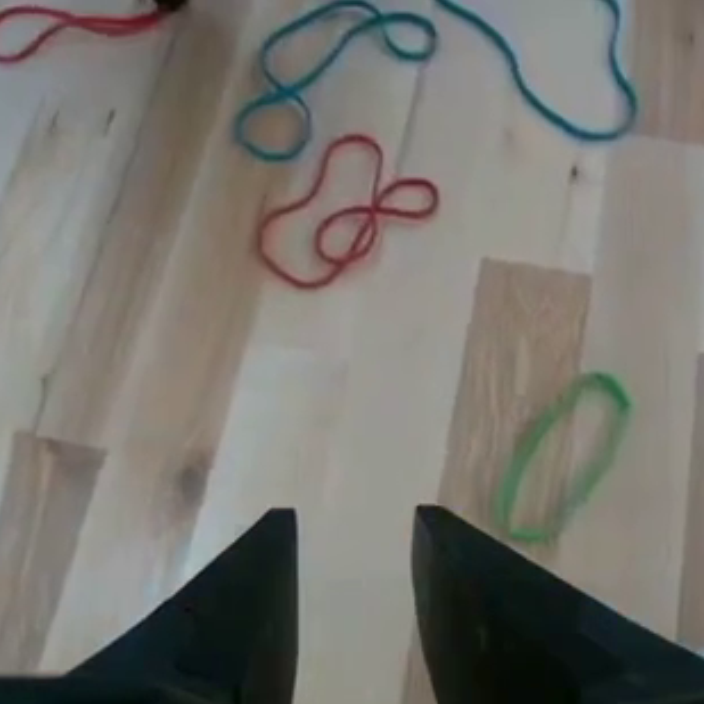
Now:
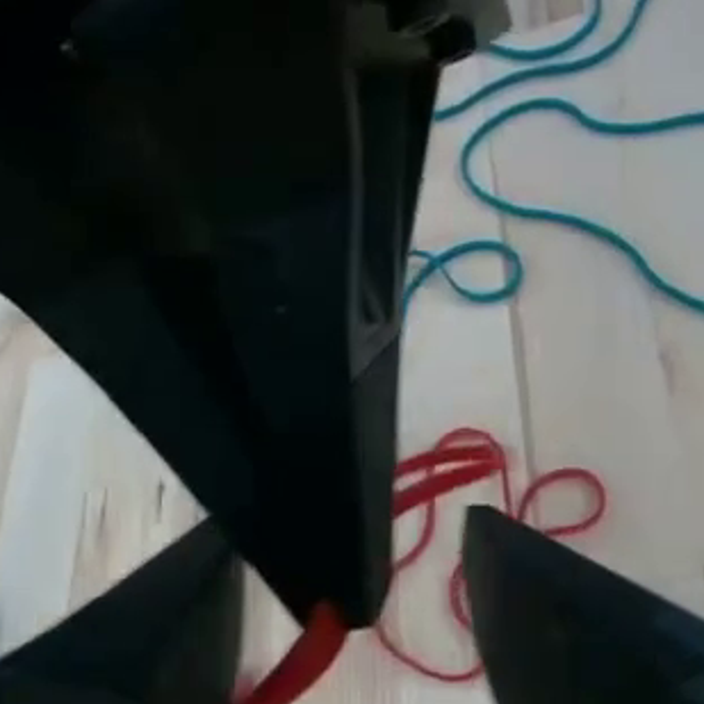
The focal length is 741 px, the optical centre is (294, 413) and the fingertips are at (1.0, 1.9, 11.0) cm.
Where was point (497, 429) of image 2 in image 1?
[384, 143]
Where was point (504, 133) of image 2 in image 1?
out of view
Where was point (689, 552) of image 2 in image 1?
[476, 247]
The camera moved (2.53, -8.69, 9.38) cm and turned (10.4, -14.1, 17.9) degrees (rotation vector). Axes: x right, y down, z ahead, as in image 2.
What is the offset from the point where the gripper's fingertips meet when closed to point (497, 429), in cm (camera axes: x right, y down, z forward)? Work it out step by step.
Match in image 1: (384, 143)
Lens distortion: small
Without the rotation = (384, 143) rotated by (-10.4, 14.1, -17.9) degrees = (497, 234)
Parallax in y = 234 − 429 = -195 px
Pixels from centre = 234 − 413 = -179 px
Depth = (focal length × move down − pixels from centre × move ahead) / parallax = (741 × (-8.69) − (-179) × 9.38) / (-195) = (-6439.29 − (-1679.02)) / (-195) = -4760.27 / (-195) = 24.4 cm
Right of the camera = (x − centre x) × depth / focal length = (497 − 294) × 24.4 / 741 = 6.7 cm
Down from the camera = (y − centre y) × depth / focal length = (429 − 413) × 24.4 / 741 = 0.5 cm
From the fingertips = (right, down, depth) − fingertips = (6.7, 0.5, 24.4) − (1.0, 1.9, 11.0) = (5.7, -1.4, 13.4) cm
Would the fingertips close on that exact spot? no
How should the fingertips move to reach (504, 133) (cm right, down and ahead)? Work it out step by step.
Match in image 1: out of view, so can't triangulate
Depth ≈ 29.1 cm
Right of the camera = (x − centre x) × depth / focal length = (504 − 294) × 29.1 / 741 = 8.2 cm
Down from the camera = (y − centre y) × depth / focal length = (133 − 413) × 29.1 / 741 = -11.0 cm
From the fingertips = (right, down, depth) − fingertips = (8.2, -11.0, 29.1) − (1.0, 1.9, 11.0) = (7.2, -12.9, 18.1) cm
Would the fingertips close on that exact spot? no
